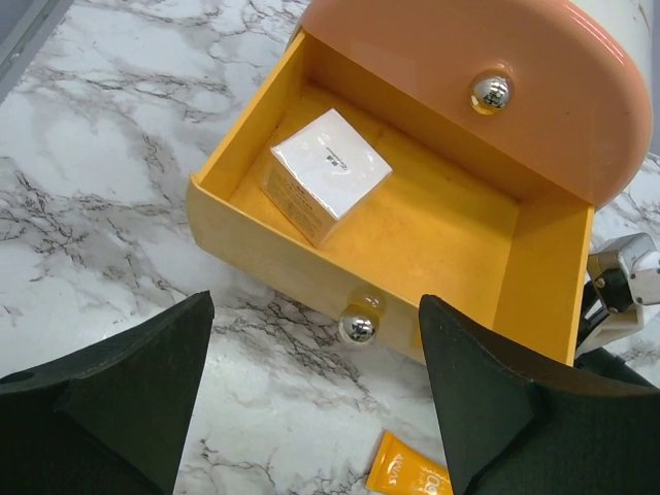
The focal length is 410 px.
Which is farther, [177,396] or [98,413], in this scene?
[177,396]

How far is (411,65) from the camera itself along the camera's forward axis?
224mm

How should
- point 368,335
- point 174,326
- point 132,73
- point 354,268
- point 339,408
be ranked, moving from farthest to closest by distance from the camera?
point 132,73, point 339,408, point 354,268, point 368,335, point 174,326

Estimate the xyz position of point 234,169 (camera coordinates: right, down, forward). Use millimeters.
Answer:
(-58, -48, 236)

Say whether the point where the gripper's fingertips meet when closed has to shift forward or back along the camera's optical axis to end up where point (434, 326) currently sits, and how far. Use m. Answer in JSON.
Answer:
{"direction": "back", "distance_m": 0.022}

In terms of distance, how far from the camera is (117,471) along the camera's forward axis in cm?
8.3

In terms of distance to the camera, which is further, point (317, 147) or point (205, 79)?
point (205, 79)

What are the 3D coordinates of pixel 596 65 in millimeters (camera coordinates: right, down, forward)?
(126, -89, 191)

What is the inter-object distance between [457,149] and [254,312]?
0.211 meters

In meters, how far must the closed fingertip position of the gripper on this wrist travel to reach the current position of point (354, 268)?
0.130

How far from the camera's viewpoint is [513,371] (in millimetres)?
78

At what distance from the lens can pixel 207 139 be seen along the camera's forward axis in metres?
0.387

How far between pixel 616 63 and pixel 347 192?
5.72 inches

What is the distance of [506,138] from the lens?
0.777 feet

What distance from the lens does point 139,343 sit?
95 millimetres

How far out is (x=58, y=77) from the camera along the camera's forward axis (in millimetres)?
364

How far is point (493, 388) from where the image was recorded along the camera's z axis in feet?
0.270

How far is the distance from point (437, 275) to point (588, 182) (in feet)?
0.365

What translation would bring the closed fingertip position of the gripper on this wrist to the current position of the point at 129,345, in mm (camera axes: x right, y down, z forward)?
(-41, 3, -55)

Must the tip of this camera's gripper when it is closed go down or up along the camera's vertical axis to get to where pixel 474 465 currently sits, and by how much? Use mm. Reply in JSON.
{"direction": "down", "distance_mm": 31}

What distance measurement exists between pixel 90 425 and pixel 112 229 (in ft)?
0.982

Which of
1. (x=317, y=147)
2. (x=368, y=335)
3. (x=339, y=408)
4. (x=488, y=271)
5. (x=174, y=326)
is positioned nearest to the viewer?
(x=174, y=326)

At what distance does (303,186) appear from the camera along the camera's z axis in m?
0.232

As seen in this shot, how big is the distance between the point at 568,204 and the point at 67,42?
1.497 feet

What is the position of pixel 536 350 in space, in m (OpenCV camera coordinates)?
(0.119, 0.057, 0.235)

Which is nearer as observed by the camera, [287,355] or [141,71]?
[287,355]

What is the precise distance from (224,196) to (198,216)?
34 mm
